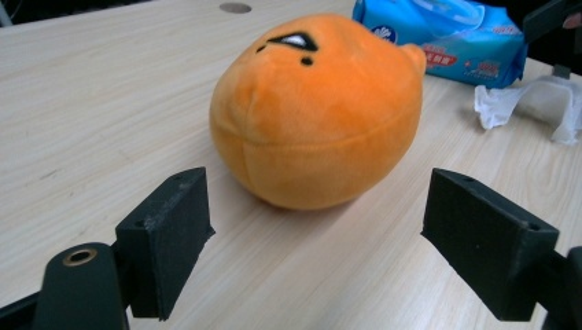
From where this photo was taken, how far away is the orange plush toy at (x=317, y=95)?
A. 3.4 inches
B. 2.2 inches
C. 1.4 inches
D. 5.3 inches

D

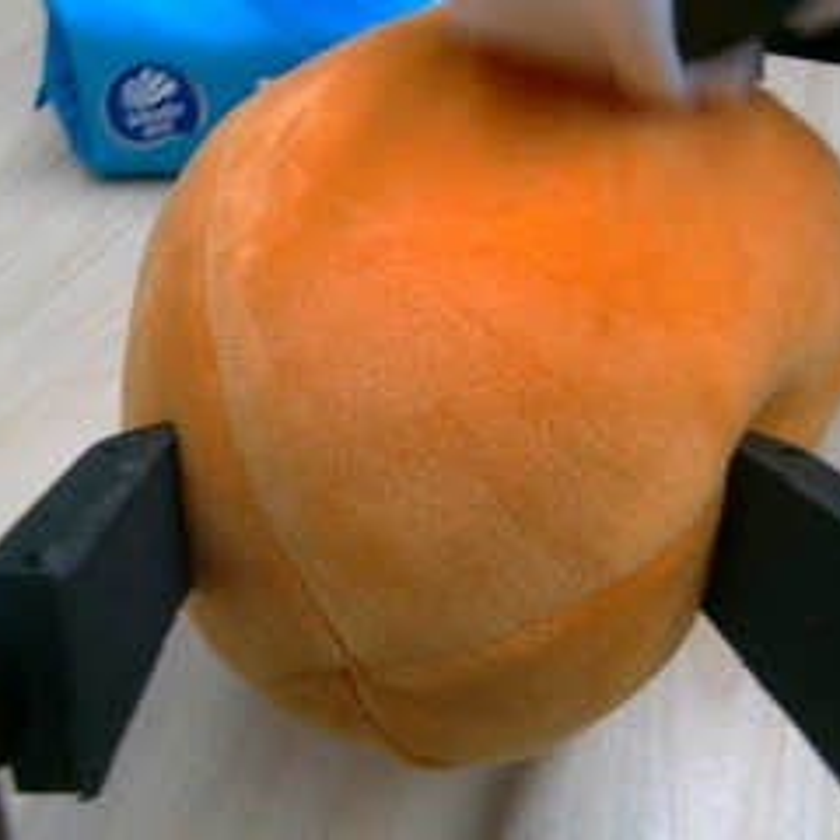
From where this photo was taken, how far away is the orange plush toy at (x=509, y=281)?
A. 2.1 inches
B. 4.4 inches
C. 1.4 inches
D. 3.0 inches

D

